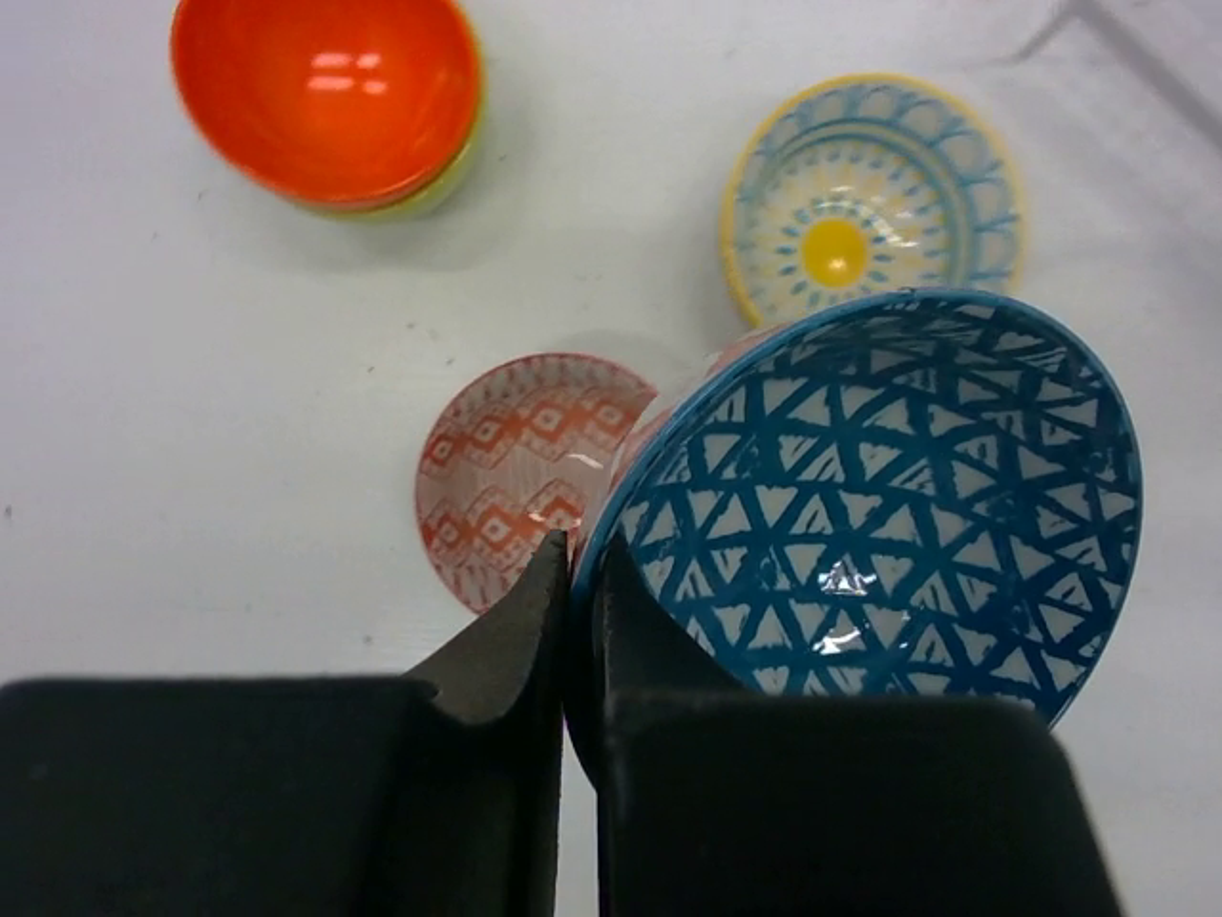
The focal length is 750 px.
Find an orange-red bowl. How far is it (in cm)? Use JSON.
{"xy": [340, 104], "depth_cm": 32.8}
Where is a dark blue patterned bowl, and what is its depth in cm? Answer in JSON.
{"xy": [892, 505], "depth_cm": 17.5}
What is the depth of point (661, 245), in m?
0.360
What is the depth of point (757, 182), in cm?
30.3
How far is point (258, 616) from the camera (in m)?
0.362
